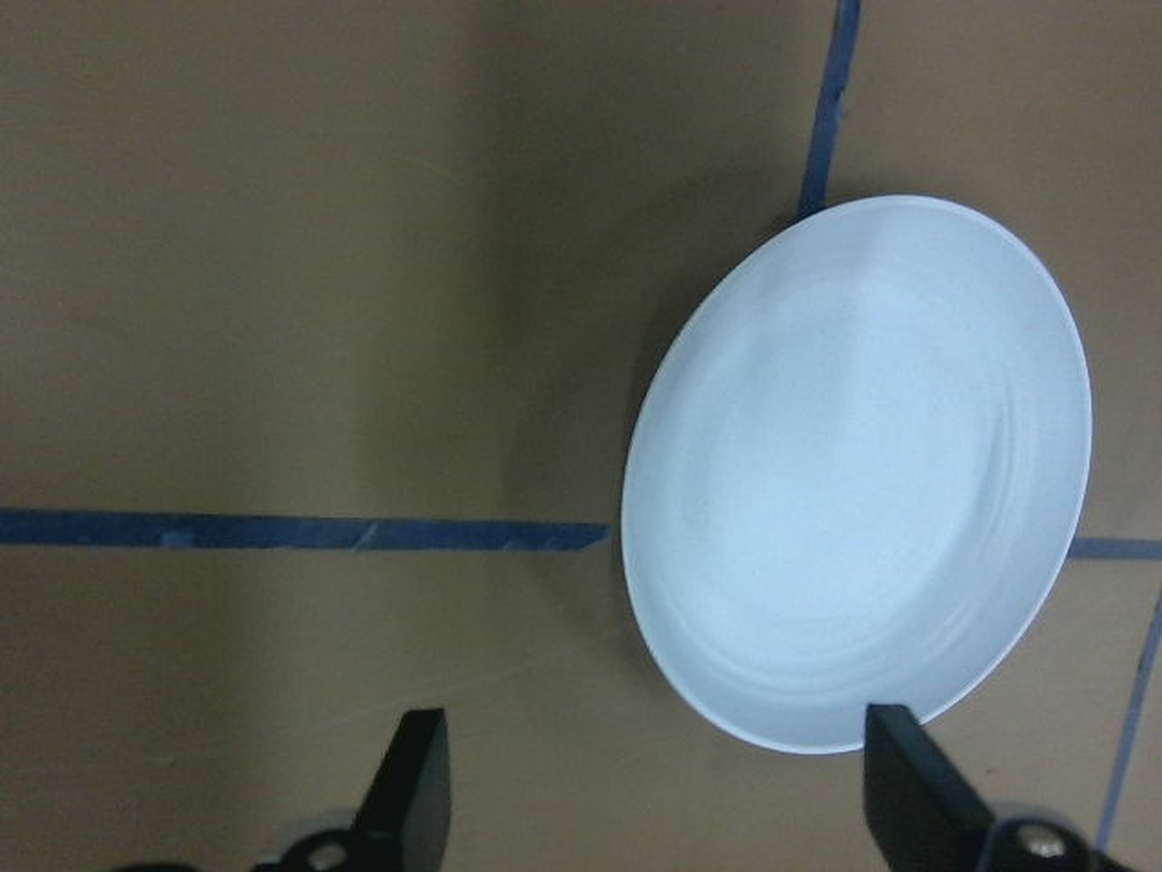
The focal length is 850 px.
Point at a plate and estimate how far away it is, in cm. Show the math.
Pixel: (857, 471)
Edges: (758, 744), (955, 203)
Apparent size = √((955 - 758)² + (744 - 203)²) = 576 px
Real size ≈ 20.6 cm
Distance from the camera = focal length · real size / apparent size = 850 · 20.6 / 576 = 30.4 cm
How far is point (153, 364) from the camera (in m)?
0.232
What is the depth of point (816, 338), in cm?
29.6
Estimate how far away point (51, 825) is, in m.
0.254
